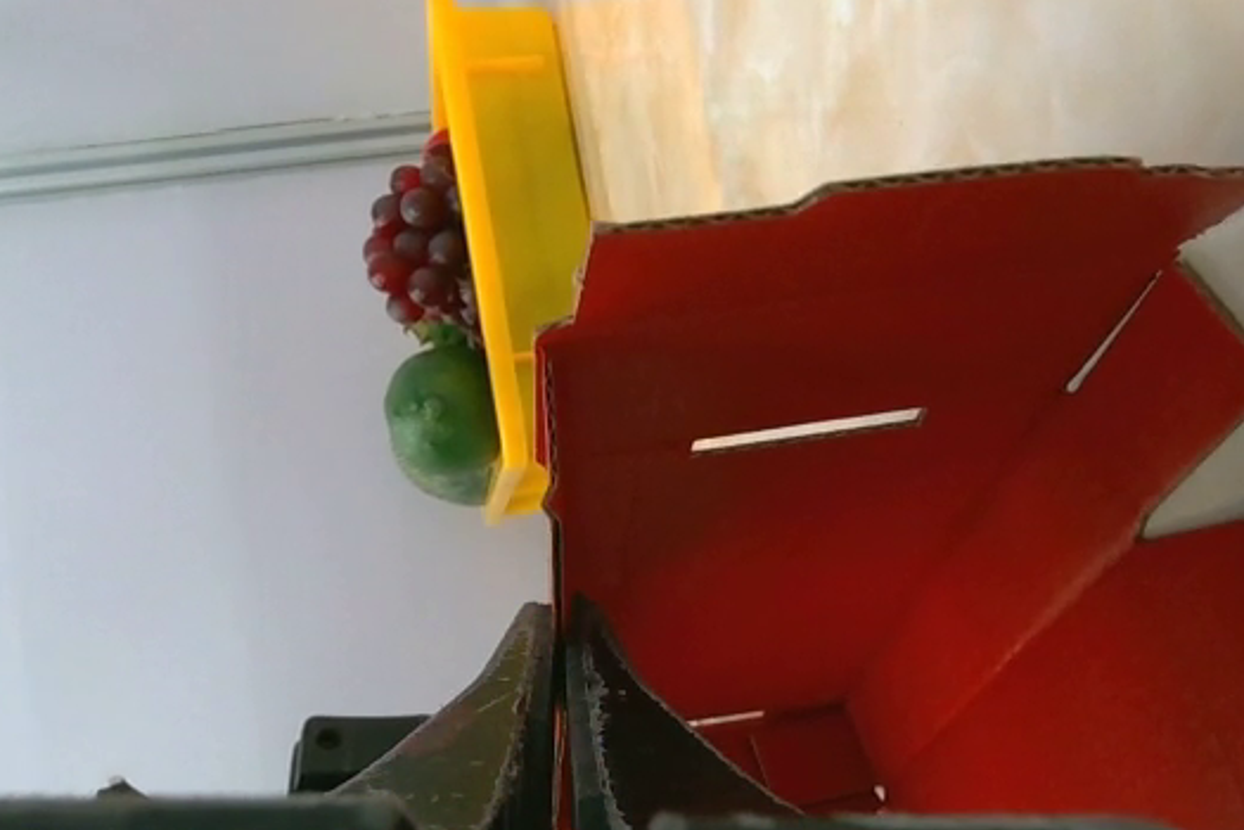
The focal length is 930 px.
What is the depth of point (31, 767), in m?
0.747
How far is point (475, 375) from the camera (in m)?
0.447
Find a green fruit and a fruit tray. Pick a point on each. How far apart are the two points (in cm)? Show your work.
Green fruit: pixel (439, 409), depth ≈ 43.5 cm
Fruit tray: pixel (498, 65), depth ≈ 45.3 cm
Offset across the image ≈ 17.2 cm
Depth offset = 45.3 - 43.5 = 1.8 cm
Distance = √(offset across the image² + depth offset²) = √(17.2² + 1.8²) = 17.3 cm
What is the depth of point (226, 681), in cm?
77.3
